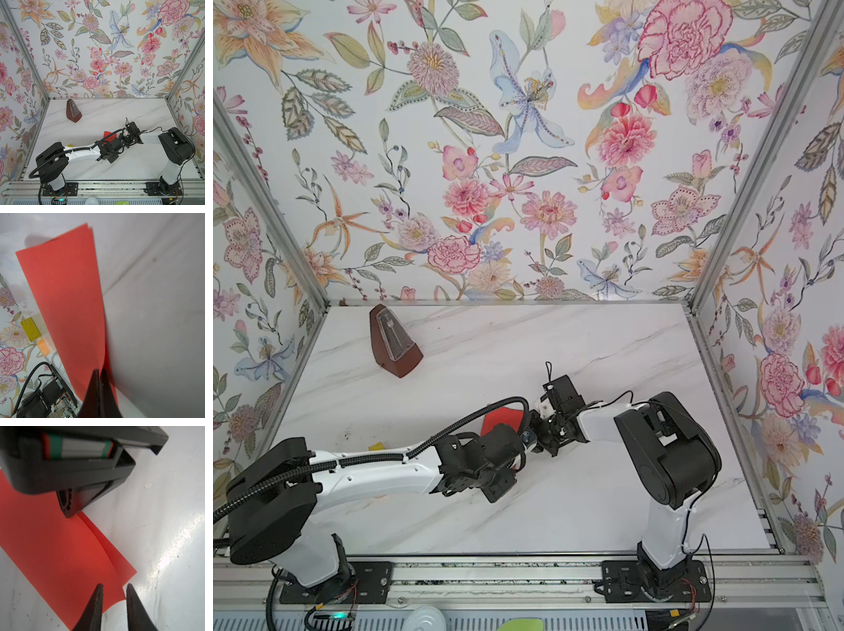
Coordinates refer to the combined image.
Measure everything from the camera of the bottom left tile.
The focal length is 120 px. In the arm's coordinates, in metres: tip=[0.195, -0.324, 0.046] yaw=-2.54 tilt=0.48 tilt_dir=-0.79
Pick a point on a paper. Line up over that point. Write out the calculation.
Paper: at (44, 532)
Spot straight below the gripper: (116, 573)
Error right in the image ≈ -0.086 m
Error up in the image ≈ 0.044 m
Image right, in the arm's axes = (cos(yaw), sin(yaw)) = (cos(-2.54), sin(-2.54)) = (-0.824, -0.566)
Image up, in the arm's axes = (-sin(yaw), cos(yaw)) = (0.566, -0.824)
Move = error right × image right + error up × image up = -0.086 × (-0.824, -0.566) + 0.044 × (0.566, -0.824) = (0.096, 0.012) m
Target = tip + move = (0.195, -0.324) + (0.096, 0.012) = (0.291, -0.312) m
Length of the move = √(0.096² + 0.012²) = 0.097 m
Lined up to begin with (within 0.02 m)? 0.097 ≥ 0.02, so no
